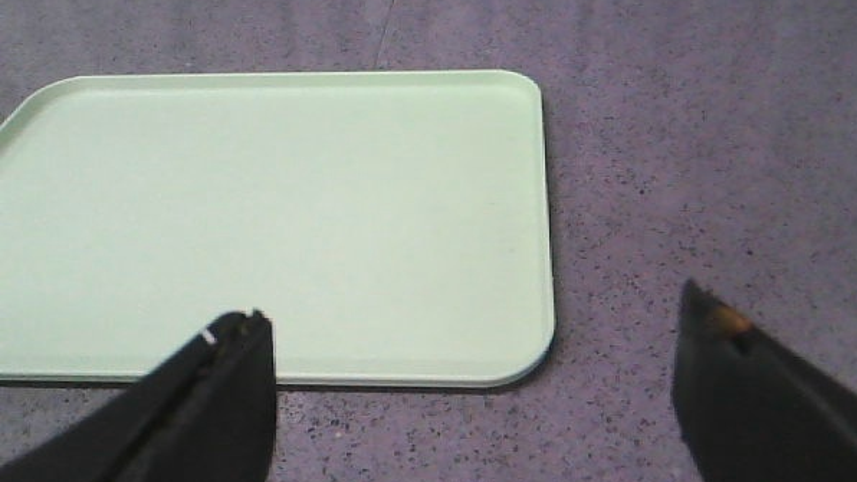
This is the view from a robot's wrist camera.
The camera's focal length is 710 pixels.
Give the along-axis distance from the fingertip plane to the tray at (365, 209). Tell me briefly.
28.9cm ahead.
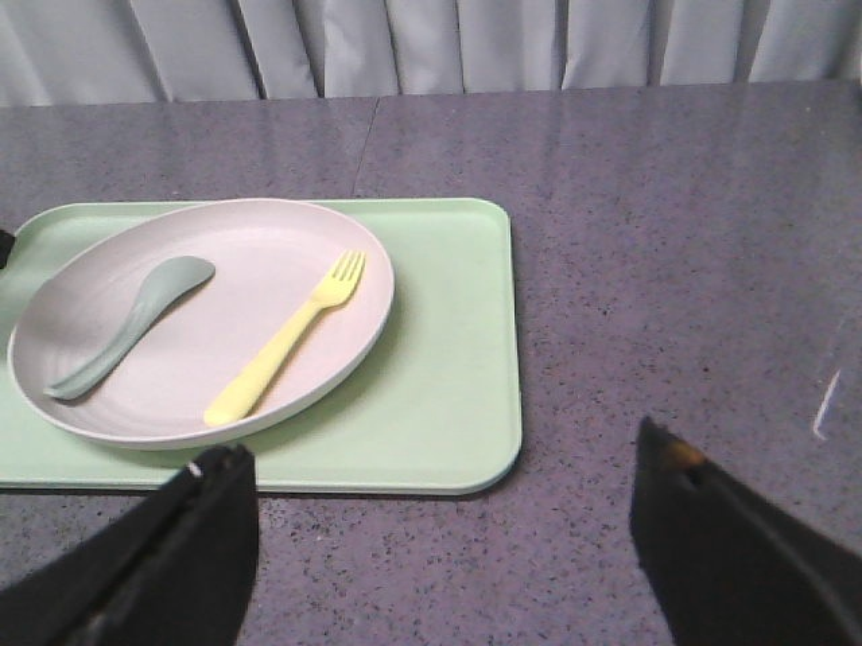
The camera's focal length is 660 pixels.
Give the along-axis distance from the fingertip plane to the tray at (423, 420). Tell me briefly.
21.9cm ahead.
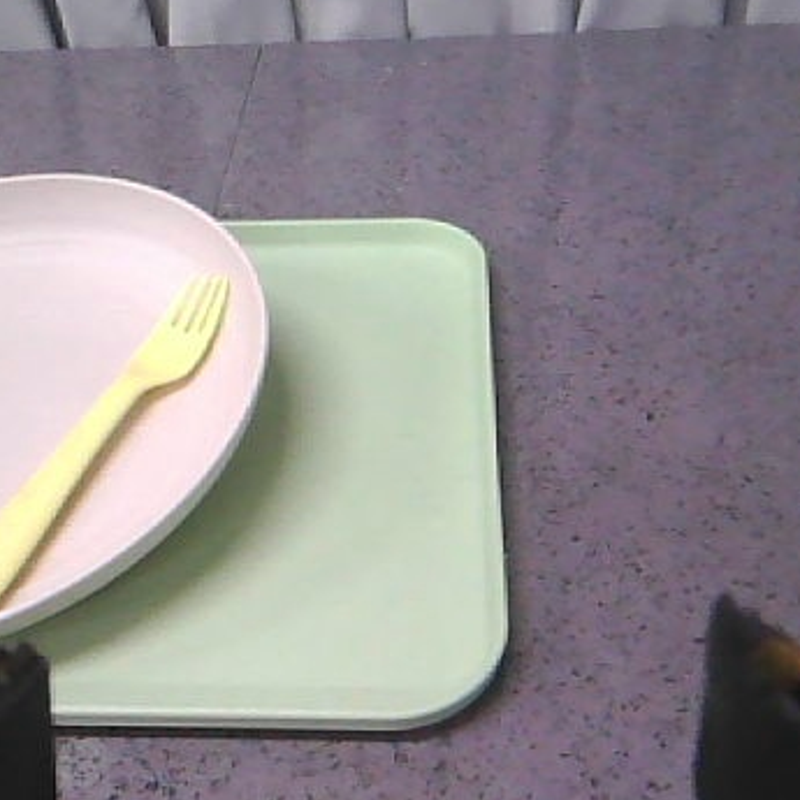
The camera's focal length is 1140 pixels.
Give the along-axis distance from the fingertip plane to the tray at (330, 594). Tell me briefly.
22.2cm ahead.
